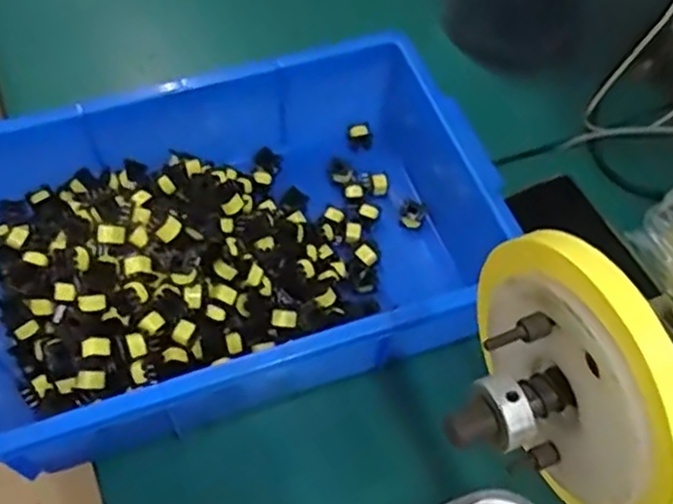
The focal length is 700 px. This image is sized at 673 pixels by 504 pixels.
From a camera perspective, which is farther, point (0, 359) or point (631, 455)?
point (0, 359)

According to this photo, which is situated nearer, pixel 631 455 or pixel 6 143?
pixel 631 455

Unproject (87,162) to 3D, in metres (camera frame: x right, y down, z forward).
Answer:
(-0.191, -0.068, 0.545)

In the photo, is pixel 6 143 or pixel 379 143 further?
pixel 379 143

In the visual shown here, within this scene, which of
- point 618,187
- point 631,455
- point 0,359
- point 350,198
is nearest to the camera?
point 631,455

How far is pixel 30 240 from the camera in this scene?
502 millimetres

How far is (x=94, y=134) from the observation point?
0.528 meters

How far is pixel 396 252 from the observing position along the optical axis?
58.0 cm

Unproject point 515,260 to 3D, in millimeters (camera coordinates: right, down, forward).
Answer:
(72, 4, 282)

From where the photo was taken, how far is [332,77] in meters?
0.572

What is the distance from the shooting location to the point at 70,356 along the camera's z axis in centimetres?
44.0

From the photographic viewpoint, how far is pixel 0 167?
0.519 metres

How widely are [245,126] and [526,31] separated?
0.301 metres

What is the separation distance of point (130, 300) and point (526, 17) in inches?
18.40

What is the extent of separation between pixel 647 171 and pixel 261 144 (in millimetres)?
354

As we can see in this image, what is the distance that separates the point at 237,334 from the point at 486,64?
0.411 meters

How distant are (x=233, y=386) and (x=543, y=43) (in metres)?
0.463

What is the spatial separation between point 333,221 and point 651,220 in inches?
10.04

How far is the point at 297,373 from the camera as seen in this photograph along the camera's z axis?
45.4 centimetres

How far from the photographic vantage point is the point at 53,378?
17.41 inches

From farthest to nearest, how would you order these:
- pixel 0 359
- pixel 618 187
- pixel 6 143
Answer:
pixel 618 187
pixel 6 143
pixel 0 359

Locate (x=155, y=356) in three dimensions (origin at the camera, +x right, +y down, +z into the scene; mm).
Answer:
(-116, 67, 446)

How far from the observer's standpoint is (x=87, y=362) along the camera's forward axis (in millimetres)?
431
